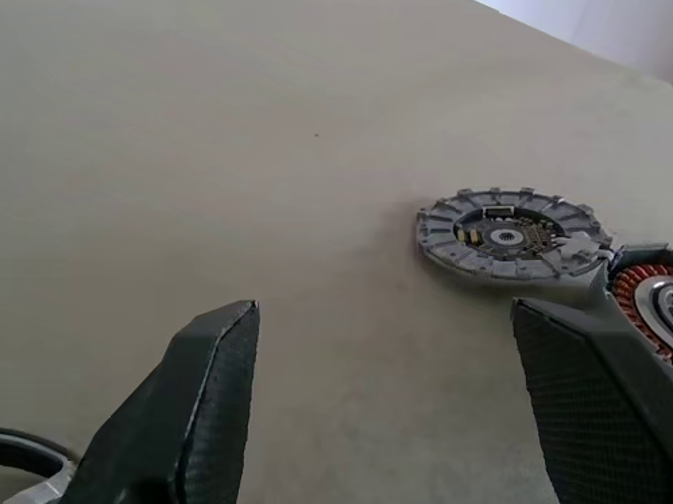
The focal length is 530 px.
Q1. camera to the spot at x=668, y=291 distance pls
Use centimeters. Roughly is fine.
A1. Approximately 22 centimetres

Q2. Guess how far the spot at x=652, y=237 is from the lens. Use centimeters. Roughly is fine.
A2. Approximately 31 centimetres

Q3. Estimate how far from the lens the spot at x=248, y=316 is. Use centimeters. Roughly is fine.
A3. Approximately 9 centimetres

Q4. Quick one: depth of the spot at x=224, y=363? Use centimeters. Roughly is fine.
A4. Approximately 8 centimetres

Q5. How much is the distance from the spot at x=407, y=179 to the spot at x=248, y=316? Use centimeters. Roughly is fine.
A5. Approximately 23 centimetres

Q6. Distance, the spot at x=668, y=291 to the spot at x=664, y=316? Use centimeters. Roughly is fine.
A6. Approximately 2 centimetres

Q7. What depth would a depth sensor at the camera report for the spot at x=664, y=316? Use centimeters. Roughly is fine.
A7. Approximately 21 centimetres

